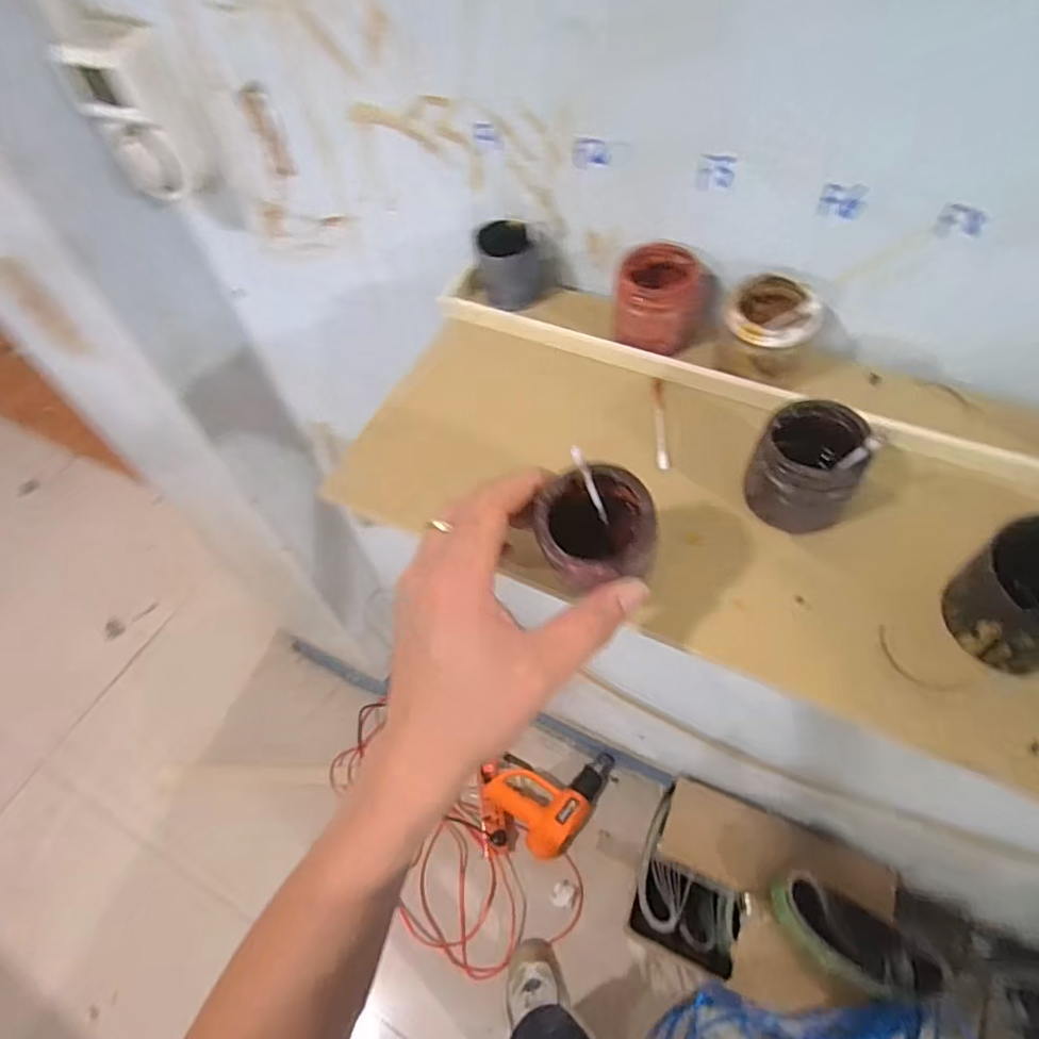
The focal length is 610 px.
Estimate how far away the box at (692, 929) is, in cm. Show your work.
Edge pixels: (635, 891), (734, 941)
Actual span: about 21.7 cm
Apparent span = sqrt((734 - 635)^2 + (941 - 891)^2) = 111 px
Distance from the camera = focal length * actual span / apparent span = 610 * 21.7 / 111 = 119.3 cm
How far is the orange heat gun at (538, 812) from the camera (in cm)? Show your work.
Edge pixels: (478, 778), (609, 778)
Actual span: about 30.5 cm
Apparent span = 609 - 478 = 131 px
Distance from the camera = focal length * actual span / apparent span = 610 * 30.5 / 131 = 142.0 cm
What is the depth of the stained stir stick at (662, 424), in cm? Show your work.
Edge pixels: (658, 379), (663, 471)
Actual span: about 6.1 cm
Apparent span = sqrt((663 - 658)^2 + (471 - 379)^2) = 92 px
Distance from the camera = focal length * actual span / apparent span = 610 * 6.1 / 92 = 40.4 cm
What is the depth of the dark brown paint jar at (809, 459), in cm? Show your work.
Edge pixels: (839, 403), (775, 529)
Actual span: about 7.7 cm
Apparent span = sqrt((839 - 775)^2 + (529 - 403)^2) = 141 px
Distance from the camera = focal length * actual span / apparent span = 610 * 7.7 / 141 = 33.3 cm
